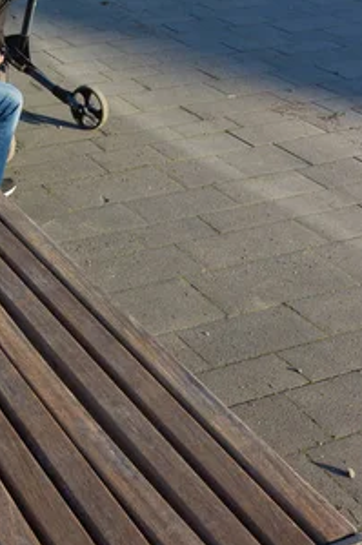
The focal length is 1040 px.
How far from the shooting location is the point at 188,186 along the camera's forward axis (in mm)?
4651

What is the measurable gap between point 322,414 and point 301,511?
1279mm

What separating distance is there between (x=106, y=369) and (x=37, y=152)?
9.29ft

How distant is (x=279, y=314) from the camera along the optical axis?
3.69 metres

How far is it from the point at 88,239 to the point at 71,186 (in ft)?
1.74

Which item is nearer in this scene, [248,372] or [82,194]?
[248,372]

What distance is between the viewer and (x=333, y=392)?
3269 mm

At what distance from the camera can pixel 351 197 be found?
4.65m

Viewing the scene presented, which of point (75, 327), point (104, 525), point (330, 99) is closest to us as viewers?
point (104, 525)

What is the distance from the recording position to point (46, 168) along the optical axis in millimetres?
4761

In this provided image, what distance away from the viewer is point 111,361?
2.28 meters

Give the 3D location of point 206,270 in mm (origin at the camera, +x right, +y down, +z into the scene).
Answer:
(95, -8, 3949)

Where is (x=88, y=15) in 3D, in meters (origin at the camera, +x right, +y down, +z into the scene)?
(-0.66, -1.82, 7.29)

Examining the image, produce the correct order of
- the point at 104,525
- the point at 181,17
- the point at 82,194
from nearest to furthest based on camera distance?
the point at 104,525
the point at 82,194
the point at 181,17

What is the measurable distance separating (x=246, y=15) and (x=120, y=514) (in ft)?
19.8

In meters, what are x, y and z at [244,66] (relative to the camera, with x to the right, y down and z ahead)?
(0.39, -1.25, 6.31)

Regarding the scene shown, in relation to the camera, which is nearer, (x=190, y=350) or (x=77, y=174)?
(x=190, y=350)

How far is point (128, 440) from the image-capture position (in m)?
2.04

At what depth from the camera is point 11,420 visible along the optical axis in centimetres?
209

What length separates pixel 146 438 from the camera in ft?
6.71

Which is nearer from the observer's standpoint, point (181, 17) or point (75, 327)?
point (75, 327)

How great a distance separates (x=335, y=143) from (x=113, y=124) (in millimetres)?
1123

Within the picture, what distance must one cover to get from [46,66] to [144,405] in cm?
430
